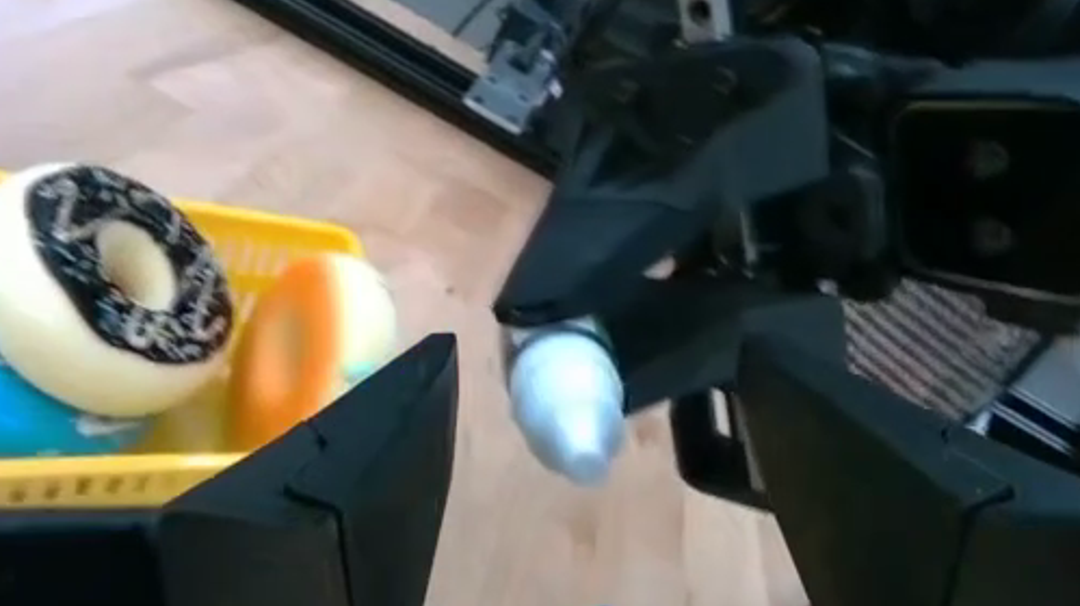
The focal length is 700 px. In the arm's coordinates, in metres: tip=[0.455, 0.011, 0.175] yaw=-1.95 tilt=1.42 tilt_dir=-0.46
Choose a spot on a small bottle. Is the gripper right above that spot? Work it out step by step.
Small bottle: at (561, 371)
Going straight down, the gripper lands at: (596, 358)
Offset right in the picture ≈ -0.006 m
Offset up in the picture ≈ -0.004 m
Picture right, in the arm's axes = (cos(yaw), sin(yaw)) = (cos(-1.95), sin(-1.95)) = (-0.370, -0.929)
Picture up, in the arm's axes = (-sin(yaw), cos(yaw)) = (0.929, -0.370)
Move = offset right * picture right + offset up * picture up = -0.006 * (-0.370, -0.929) + (-0.004) * (0.929, -0.370) = (-0.001, 0.007) m
Goal = tip + move = (0.455, 0.011) + (-0.001, 0.007) = (0.454, 0.018) m
Distance to move = sqrt((-0.001)^2 + 0.007^2) = 0.007 m
Lined up (within 0.02 m)? 0.007 < 0.02, so yes
